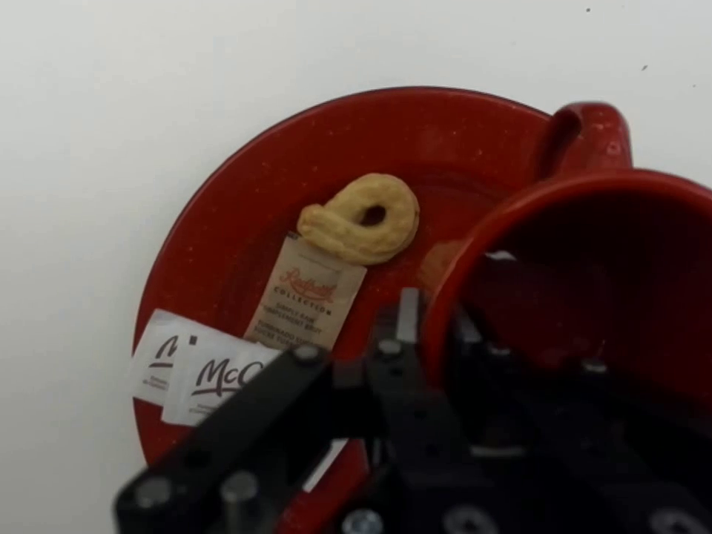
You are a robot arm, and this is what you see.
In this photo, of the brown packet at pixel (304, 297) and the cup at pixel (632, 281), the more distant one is the brown packet.
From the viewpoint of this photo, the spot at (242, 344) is 26 cm away.
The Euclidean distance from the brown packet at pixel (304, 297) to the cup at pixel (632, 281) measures 14 cm.
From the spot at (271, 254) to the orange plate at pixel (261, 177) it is 4 cm.
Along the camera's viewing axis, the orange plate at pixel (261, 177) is 25 cm out.
